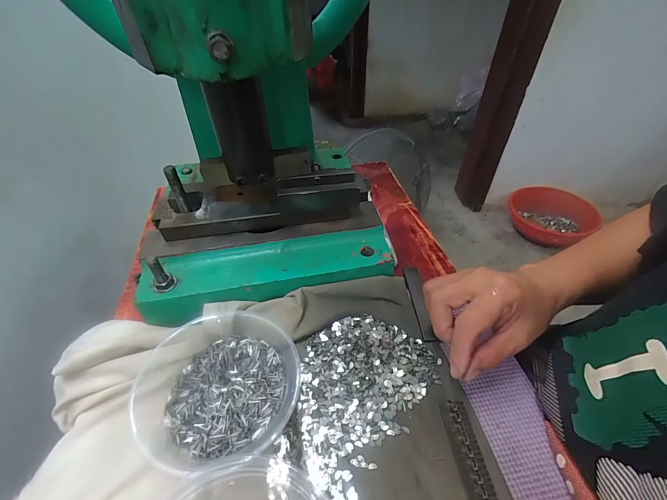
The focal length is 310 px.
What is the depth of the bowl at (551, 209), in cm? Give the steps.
Opposite edges: (508, 199), (599, 229)
True span: about 47.2 cm
Span in pixels = sqrt((599 - 508)^2 + (229 - 199)^2) = 96 px
Distance from the camera = focal length * true span / span in pixels = 310 * 47.2 / 96 = 152.4 cm
